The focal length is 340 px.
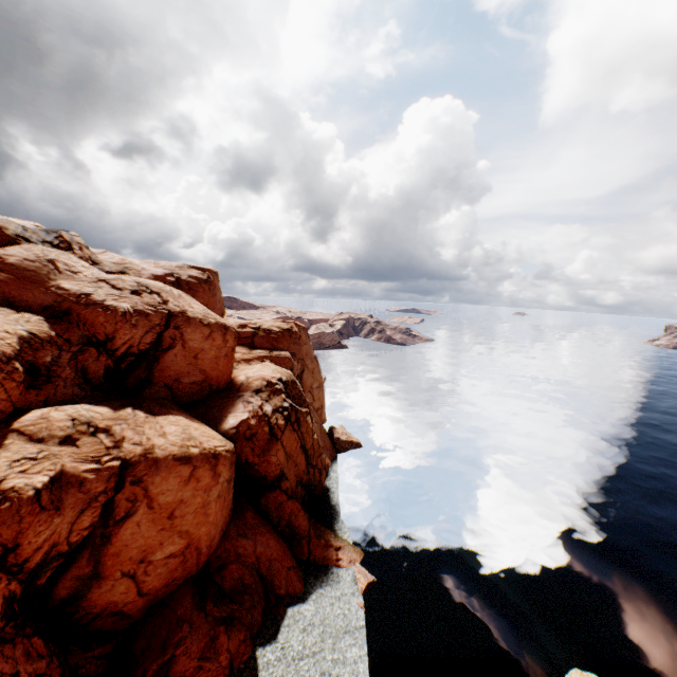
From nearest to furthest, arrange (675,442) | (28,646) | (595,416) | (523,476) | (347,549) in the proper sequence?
1. (28,646)
2. (347,549)
3. (523,476)
4. (675,442)
5. (595,416)

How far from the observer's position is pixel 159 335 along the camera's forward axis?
3291 centimetres

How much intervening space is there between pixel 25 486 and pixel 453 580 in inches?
1333

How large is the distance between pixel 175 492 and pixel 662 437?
8444 centimetres

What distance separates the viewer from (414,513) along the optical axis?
1599 inches

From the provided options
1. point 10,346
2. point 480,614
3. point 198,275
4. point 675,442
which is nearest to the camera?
point 10,346

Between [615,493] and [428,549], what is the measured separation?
3041 centimetres

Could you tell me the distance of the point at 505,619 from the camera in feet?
92.0

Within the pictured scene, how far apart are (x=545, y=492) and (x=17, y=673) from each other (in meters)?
52.7

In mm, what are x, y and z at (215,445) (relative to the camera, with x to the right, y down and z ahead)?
(-9852, 8584, 27062)

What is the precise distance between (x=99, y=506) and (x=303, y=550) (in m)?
18.6

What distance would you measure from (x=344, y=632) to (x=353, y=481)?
2080 centimetres

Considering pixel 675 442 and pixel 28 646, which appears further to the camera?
pixel 675 442

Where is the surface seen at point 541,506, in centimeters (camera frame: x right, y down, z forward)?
(2564, 2122, 4284)

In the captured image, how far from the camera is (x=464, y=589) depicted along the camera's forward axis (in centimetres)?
3064

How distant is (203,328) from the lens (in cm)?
3616

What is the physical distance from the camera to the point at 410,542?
36.1 m

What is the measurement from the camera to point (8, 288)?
2647 cm

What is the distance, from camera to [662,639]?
2692cm

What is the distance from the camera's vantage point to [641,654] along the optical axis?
25.8 m

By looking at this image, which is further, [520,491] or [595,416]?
[595,416]

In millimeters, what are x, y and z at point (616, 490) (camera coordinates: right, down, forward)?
(38478, 21035, 46906)

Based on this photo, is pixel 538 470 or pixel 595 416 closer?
pixel 538 470
